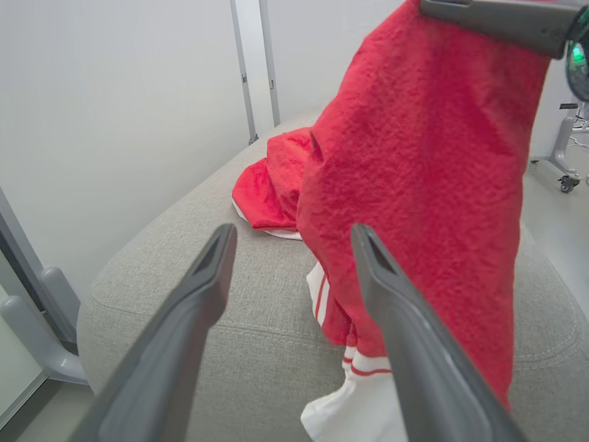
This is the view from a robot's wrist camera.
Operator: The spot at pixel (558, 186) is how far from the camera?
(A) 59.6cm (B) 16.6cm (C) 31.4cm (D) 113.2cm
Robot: (D) 113.2cm
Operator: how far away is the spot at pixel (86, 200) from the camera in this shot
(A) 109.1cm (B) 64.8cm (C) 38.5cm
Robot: (B) 64.8cm
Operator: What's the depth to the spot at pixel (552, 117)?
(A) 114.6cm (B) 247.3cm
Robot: (A) 114.6cm
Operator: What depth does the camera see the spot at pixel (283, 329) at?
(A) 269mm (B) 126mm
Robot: (A) 269mm
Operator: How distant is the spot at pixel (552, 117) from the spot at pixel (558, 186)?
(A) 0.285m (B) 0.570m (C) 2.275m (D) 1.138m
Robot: (A) 0.285m
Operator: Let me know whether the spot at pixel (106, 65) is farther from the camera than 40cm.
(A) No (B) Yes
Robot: (B) Yes
